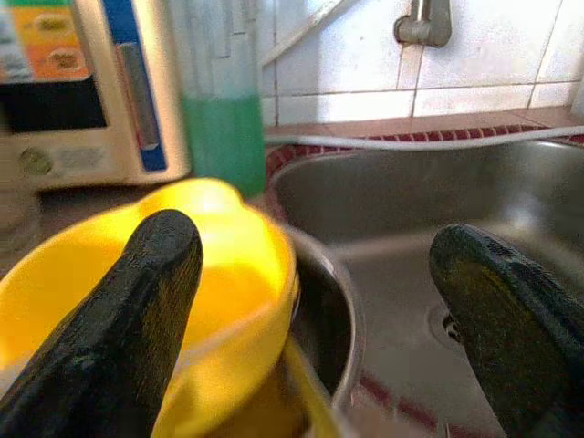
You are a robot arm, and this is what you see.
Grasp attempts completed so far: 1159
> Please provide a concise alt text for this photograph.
A yellow container stands beside a metal sink, with two dark gripper fingers in the foreground.
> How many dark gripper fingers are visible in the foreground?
Two dark gripper fingers are visible in the foreground.
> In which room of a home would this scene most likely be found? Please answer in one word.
Kitchen
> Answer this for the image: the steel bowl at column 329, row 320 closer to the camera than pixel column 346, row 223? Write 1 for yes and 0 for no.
1
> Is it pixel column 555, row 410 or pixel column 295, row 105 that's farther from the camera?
Pixel column 295, row 105.
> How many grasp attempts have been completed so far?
1159 grasp attempts
